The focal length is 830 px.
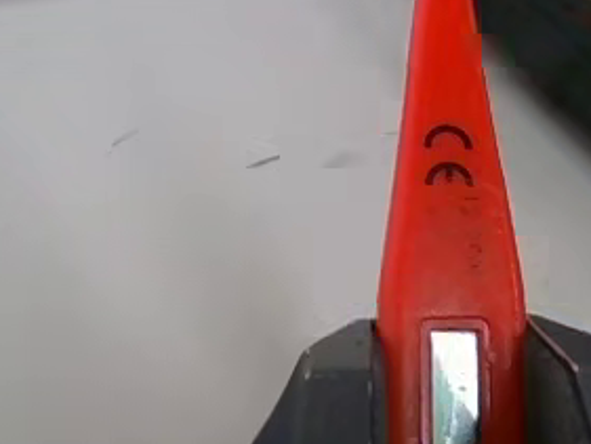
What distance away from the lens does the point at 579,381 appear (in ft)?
0.251

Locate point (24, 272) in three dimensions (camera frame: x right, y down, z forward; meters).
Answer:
(-0.059, 0.012, 0.189)

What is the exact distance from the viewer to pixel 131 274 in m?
0.192

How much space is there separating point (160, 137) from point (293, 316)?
69mm

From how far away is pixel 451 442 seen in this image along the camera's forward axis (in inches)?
3.34

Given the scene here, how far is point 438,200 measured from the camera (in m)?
0.098

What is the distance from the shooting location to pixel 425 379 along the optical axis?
0.088 meters

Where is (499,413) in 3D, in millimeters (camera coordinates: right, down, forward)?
(22, 21, 86)

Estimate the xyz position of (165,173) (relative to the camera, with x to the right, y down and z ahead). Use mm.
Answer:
(-33, -12, 219)

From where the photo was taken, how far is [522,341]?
3.56 inches

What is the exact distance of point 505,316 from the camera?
3.58 inches

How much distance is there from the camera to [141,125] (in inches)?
9.11

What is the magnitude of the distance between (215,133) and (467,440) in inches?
6.28

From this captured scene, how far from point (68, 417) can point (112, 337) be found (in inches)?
0.83

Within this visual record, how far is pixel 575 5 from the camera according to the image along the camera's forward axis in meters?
0.260

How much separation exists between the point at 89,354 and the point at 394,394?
0.336 feet
